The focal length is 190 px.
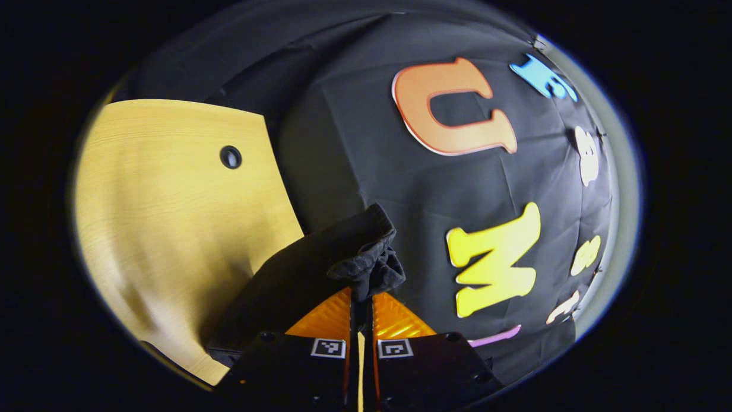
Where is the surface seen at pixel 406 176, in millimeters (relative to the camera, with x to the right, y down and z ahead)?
(88, -73, 403)

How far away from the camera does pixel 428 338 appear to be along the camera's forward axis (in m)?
0.06

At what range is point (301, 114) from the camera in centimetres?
40.4

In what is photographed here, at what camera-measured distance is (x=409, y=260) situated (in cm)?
42.3

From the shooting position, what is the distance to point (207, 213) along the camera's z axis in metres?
0.23

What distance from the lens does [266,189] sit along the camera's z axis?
402mm

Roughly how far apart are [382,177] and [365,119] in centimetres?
15.8

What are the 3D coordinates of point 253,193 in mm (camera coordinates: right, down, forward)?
(-244, -33, 359)

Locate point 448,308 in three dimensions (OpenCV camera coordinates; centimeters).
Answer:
(23.7, 32.9, 43.0)

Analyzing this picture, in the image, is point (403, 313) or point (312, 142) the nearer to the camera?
point (403, 313)

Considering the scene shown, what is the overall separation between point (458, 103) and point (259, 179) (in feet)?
1.69

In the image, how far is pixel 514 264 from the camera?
385 mm

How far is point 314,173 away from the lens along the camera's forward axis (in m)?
0.43

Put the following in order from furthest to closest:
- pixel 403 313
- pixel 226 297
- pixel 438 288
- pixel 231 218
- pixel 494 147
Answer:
pixel 438 288
pixel 494 147
pixel 231 218
pixel 226 297
pixel 403 313

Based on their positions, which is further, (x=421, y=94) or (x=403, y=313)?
(x=421, y=94)

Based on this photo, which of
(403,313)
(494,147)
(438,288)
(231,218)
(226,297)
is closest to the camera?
(403,313)

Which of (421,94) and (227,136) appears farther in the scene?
(421,94)

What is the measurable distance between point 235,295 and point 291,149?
38.4cm

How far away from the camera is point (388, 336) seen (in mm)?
70

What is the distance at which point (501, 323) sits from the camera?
0.39 meters

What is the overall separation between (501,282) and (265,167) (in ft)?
2.40

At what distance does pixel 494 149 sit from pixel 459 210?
0.20 metres

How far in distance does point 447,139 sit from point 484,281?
425 mm
